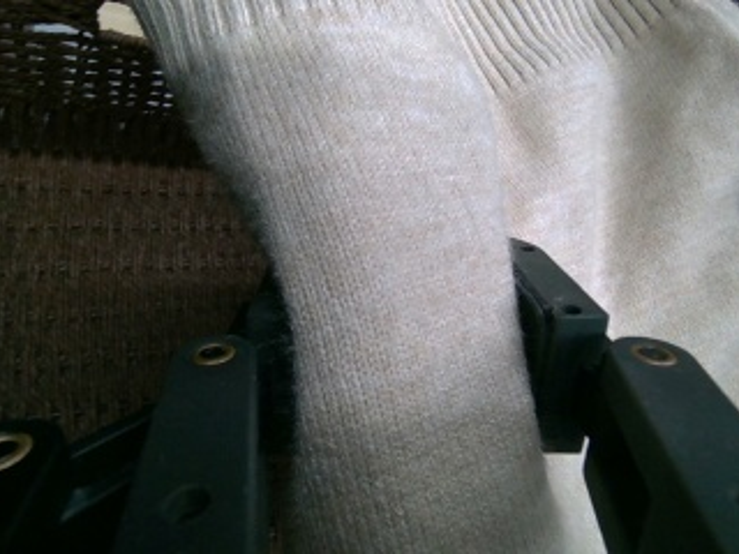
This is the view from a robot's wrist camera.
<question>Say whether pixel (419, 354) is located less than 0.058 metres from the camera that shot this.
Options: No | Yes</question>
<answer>No</answer>
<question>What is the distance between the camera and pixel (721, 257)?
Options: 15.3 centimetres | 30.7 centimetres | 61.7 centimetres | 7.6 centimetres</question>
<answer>15.3 centimetres</answer>
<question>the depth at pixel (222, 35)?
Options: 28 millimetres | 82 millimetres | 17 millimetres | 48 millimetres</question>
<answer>82 millimetres</answer>
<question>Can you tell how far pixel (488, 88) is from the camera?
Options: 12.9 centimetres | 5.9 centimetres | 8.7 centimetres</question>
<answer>12.9 centimetres</answer>
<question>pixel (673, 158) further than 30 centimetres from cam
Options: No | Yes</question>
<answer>No</answer>
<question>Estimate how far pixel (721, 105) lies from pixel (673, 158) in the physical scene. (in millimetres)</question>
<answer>20 millimetres</answer>
